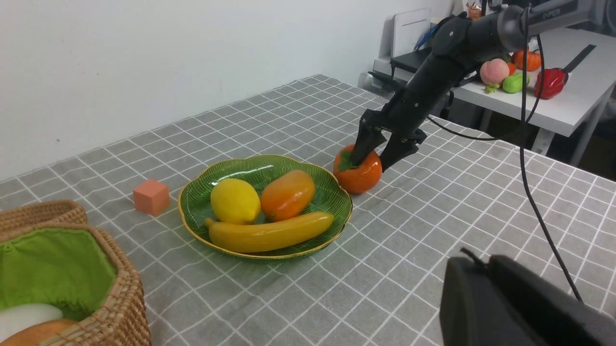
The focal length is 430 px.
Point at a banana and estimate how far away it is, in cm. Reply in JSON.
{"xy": [266, 237], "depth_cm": 57.9}
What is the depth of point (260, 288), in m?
0.56
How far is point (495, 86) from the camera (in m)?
1.27
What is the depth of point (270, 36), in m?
1.03
